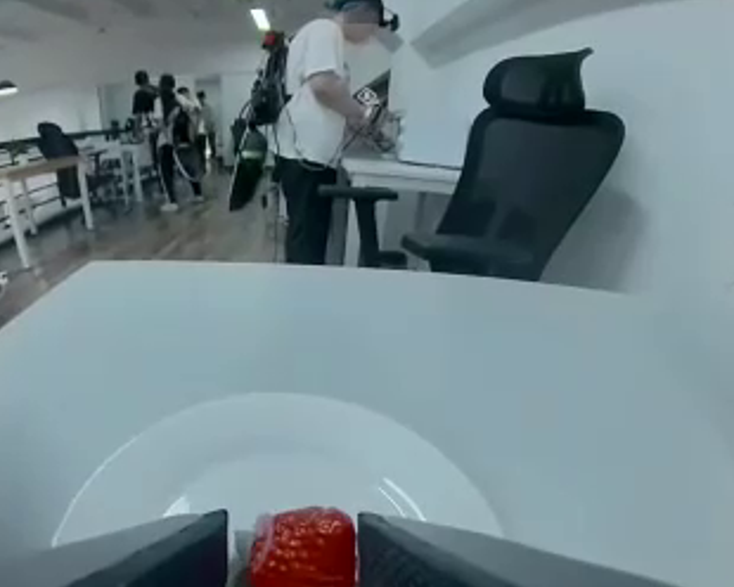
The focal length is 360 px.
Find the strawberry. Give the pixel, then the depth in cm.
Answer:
(304, 559), 8.9 cm

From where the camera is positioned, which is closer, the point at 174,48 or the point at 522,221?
the point at 522,221

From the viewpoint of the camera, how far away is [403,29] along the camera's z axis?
2133mm

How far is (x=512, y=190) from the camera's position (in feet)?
3.06

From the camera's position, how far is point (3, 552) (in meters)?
0.07

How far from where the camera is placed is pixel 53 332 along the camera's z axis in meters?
0.20

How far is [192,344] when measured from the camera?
0.21 m

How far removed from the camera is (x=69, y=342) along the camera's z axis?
0.629 feet

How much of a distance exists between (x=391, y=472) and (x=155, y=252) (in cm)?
286.8

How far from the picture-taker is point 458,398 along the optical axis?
7.89 inches

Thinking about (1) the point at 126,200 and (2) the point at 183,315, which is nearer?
(2) the point at 183,315

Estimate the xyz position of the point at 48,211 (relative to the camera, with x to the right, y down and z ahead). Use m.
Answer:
(-3.399, -1.039, 2.989)

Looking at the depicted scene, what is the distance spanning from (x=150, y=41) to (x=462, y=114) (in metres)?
4.11

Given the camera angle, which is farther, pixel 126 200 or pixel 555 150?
pixel 126 200

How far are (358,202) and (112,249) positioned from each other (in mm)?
2392

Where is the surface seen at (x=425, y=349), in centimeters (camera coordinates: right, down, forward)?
(4.0, 3.7, 24.4)

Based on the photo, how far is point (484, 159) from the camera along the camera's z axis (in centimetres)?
105.4

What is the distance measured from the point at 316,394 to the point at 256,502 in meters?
0.08
